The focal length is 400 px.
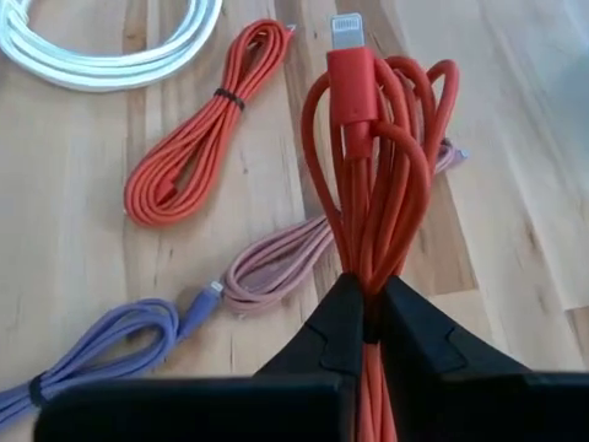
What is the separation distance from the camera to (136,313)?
19.7 cm

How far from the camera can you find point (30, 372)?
19.7cm

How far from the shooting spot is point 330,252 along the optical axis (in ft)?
0.706

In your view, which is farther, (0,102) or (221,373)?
(0,102)

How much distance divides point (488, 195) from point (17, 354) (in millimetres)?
259

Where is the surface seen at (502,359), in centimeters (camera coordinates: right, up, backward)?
(3.3, -2.2, -5.9)

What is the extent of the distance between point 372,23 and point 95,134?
0.648ft

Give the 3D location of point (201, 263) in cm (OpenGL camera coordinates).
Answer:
(-4.8, -2.2, -21.4)

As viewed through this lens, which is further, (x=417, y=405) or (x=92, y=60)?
(x=92, y=60)

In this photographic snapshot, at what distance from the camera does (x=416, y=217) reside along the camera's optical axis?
0.288 feet

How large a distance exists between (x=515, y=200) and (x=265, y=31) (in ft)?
0.623

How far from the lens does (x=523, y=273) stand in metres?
0.207

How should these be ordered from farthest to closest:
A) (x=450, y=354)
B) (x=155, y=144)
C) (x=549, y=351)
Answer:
(x=155, y=144), (x=549, y=351), (x=450, y=354)

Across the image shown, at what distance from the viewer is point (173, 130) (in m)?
0.233

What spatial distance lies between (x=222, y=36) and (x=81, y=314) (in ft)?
0.635

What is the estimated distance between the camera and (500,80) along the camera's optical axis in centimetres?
25.9

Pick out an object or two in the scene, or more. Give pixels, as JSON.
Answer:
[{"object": "bundled red cable", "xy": [374, 184]}]

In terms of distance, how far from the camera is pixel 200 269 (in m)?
0.213
